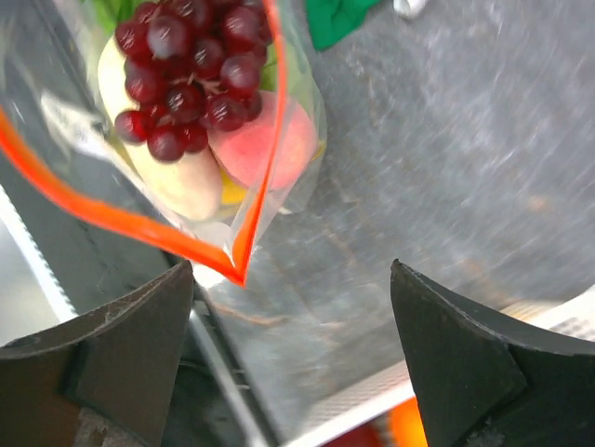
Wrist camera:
Q1. How far is the bag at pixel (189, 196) beyond where the jaws currently end, along the gripper axis? No need to be exact. Write numbers in words.
A1. seventy-six millimetres

Q2. Is the gripper to the left of the bag in the image?
A2. no

